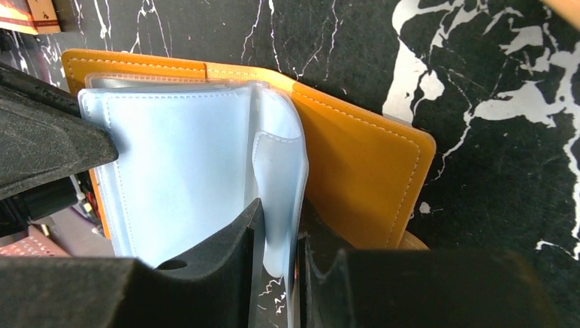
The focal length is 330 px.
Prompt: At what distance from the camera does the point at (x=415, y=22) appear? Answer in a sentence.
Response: The distance between the lens and the point at (x=415, y=22) is 96 millimetres.

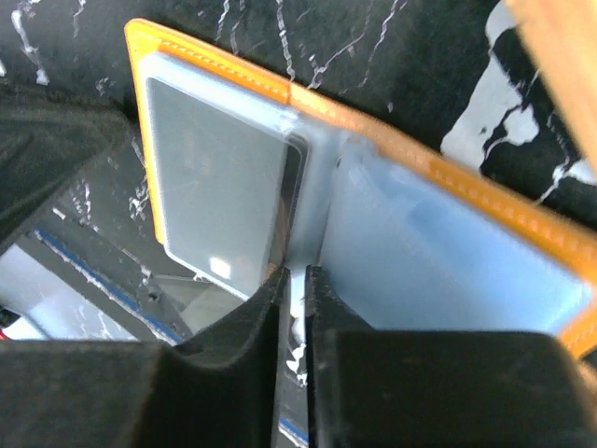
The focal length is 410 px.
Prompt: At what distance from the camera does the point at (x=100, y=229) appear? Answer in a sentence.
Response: The distance between the lens and the point at (x=100, y=229) is 247 millimetres.

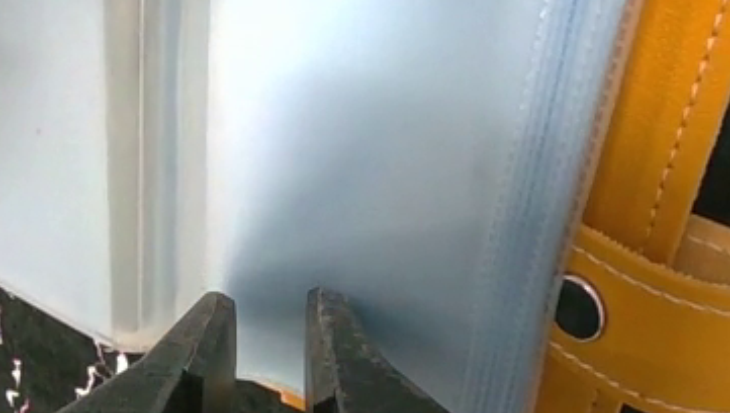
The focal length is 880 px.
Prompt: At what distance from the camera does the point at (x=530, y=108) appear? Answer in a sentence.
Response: The distance between the lens and the point at (x=530, y=108) is 111 millimetres.

